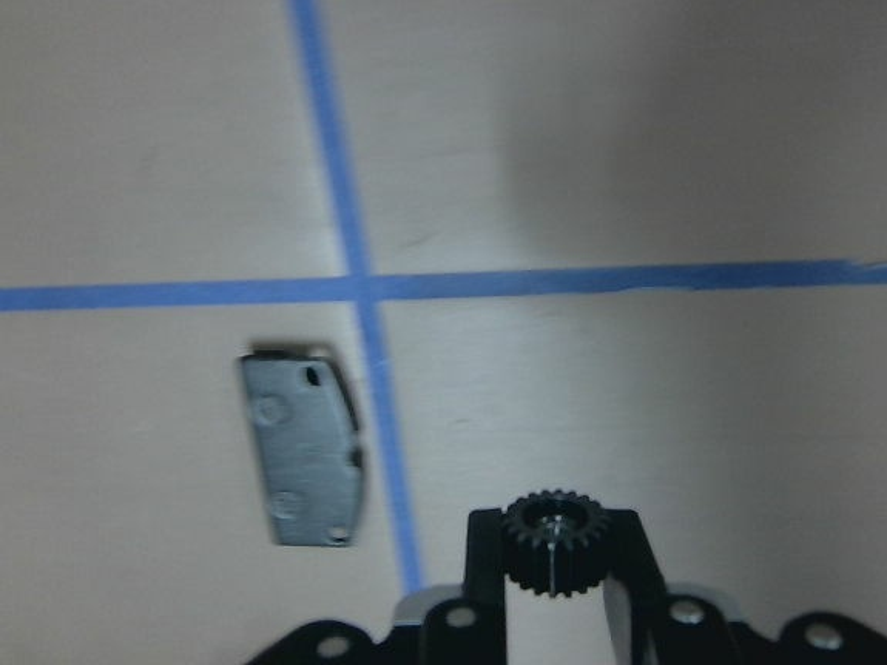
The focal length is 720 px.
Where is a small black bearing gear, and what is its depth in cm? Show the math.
Location: (557, 529)
Endpoints: (556, 491), (556, 594)
Span in the image = 594 - 491 = 103 px
Physical span ≈ 2.2 cm
Depth = focal length · physical span / span in the image = 720 · 2.2 / 103 = 15.4 cm
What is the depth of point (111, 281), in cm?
27.6
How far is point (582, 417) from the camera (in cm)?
28.2
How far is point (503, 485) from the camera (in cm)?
29.7
